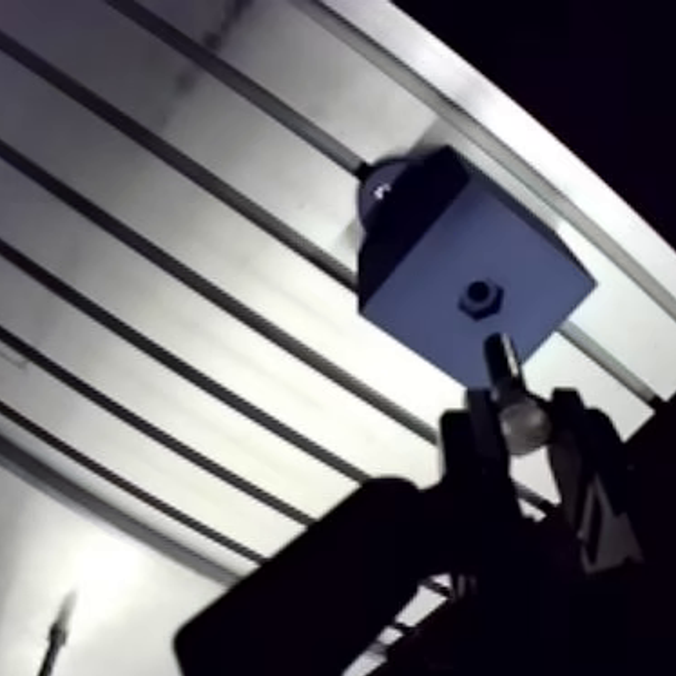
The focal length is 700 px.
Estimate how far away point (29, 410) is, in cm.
38.7
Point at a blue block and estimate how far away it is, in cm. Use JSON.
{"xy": [455, 247], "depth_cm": 28.1}
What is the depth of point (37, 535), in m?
0.424
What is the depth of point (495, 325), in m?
0.299
